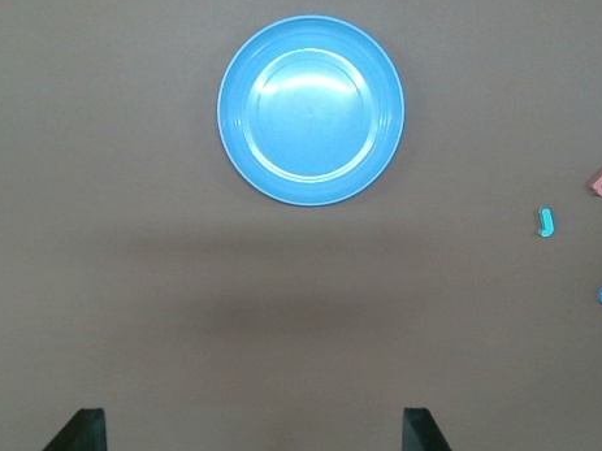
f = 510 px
Give a pixel on the blue plate, and its distance along the optical axis in centimeters. Answer: (311, 109), 55.2 cm
